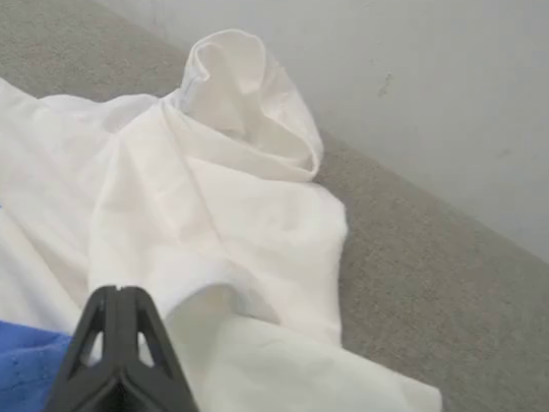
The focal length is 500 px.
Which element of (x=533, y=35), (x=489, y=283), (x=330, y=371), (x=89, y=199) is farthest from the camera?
(x=533, y=35)

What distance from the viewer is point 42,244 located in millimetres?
189

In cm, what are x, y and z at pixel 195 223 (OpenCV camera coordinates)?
(-3.5, 0.7, 22.4)

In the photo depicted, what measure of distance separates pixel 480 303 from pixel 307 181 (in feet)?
0.376

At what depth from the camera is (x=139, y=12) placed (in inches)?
21.71

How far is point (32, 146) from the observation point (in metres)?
0.222

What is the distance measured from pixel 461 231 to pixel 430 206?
0.076 feet

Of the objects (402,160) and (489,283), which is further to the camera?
(402,160)

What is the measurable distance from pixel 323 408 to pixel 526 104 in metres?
0.327

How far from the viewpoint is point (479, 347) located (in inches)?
10.57

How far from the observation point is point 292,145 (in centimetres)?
26.0

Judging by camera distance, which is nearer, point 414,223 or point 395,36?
point 414,223

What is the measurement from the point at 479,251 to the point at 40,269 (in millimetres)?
256

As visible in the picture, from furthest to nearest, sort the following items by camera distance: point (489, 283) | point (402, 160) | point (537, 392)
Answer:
point (402, 160) → point (489, 283) → point (537, 392)

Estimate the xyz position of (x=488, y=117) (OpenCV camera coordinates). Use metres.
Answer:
(0.155, -0.066, 0.443)

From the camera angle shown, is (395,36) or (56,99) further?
(395,36)

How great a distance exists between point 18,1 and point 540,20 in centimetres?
37.1

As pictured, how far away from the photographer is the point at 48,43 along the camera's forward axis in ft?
1.081

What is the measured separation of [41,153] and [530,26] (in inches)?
13.48

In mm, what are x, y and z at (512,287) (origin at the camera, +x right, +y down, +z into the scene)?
(125, 45, 317)

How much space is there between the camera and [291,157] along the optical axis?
0.256 metres

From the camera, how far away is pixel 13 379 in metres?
0.121

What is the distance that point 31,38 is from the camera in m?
0.326
